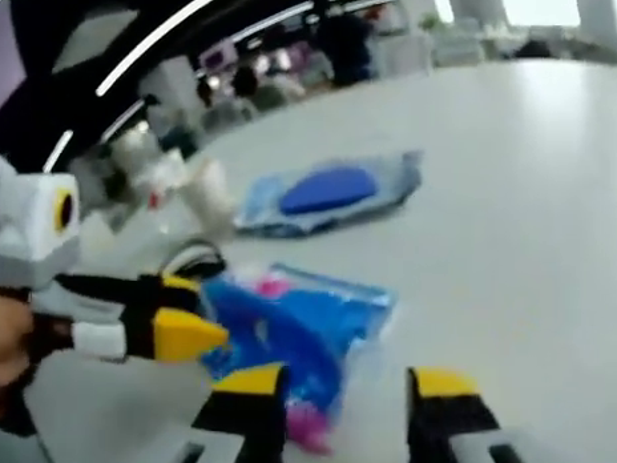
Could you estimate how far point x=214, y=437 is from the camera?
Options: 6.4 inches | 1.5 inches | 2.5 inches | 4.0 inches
2.5 inches
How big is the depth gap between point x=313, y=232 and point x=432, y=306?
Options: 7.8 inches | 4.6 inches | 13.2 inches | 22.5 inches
4.6 inches
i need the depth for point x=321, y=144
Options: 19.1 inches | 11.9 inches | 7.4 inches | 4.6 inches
19.1 inches
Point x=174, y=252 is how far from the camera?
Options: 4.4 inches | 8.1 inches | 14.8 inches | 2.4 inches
14.8 inches
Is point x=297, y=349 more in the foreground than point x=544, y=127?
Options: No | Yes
Yes
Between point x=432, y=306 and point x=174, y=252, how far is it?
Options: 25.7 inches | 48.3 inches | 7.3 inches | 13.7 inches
13.7 inches
